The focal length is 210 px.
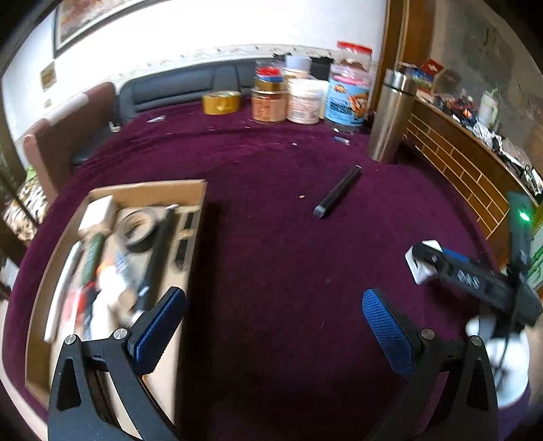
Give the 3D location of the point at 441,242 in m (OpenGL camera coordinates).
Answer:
(0.256, -0.019, -0.238)

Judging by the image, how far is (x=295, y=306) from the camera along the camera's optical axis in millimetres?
181

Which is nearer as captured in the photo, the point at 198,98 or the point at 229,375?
the point at 229,375

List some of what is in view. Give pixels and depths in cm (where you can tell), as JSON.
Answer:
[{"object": "yellow tape roll", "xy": [221, 103], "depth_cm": 47.7}, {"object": "cardboard tray", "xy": [41, 339]}, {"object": "steel flask", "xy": [392, 117], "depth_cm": 29.5}]

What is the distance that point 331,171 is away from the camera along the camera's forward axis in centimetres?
32.6

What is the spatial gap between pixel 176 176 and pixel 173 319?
27.0cm

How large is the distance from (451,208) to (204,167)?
1.518 ft

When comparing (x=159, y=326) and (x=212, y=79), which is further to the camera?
(x=212, y=79)

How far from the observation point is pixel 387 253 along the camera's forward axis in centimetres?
22.3

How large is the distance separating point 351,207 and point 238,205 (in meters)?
0.154

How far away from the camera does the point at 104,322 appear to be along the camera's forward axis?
127 millimetres

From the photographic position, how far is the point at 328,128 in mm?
448

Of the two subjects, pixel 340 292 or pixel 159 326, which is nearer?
pixel 159 326

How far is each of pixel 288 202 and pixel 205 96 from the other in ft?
1.474

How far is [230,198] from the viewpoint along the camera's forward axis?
0.890 feet

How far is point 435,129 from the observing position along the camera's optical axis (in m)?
0.726

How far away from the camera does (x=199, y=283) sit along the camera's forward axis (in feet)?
0.622

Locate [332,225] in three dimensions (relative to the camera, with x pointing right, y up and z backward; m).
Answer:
(0.073, 0.005, -0.248)
